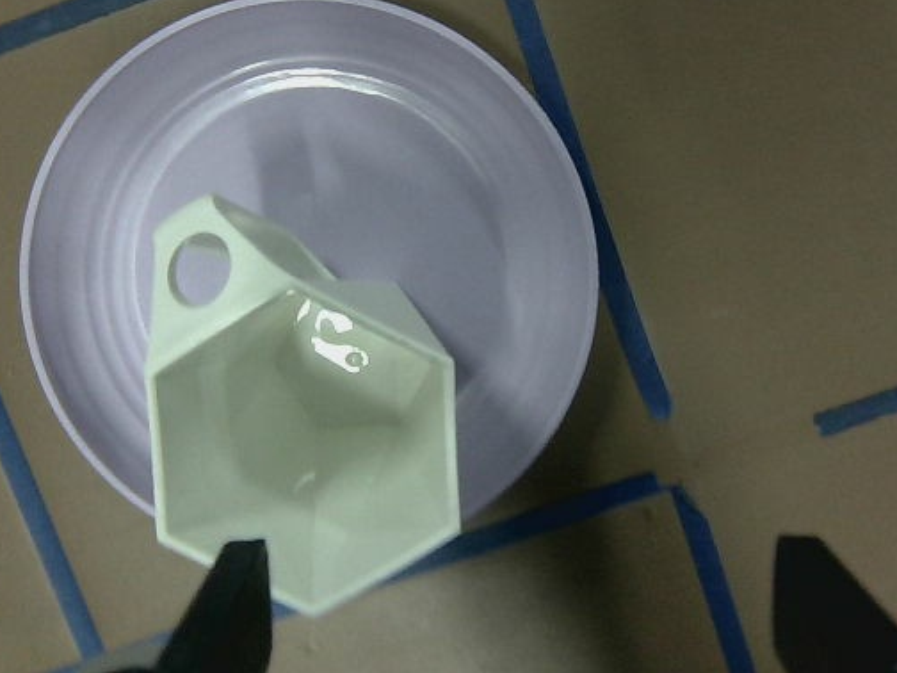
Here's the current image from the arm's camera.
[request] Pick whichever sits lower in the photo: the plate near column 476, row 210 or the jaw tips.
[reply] The jaw tips
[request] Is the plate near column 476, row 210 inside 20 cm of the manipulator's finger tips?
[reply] Yes
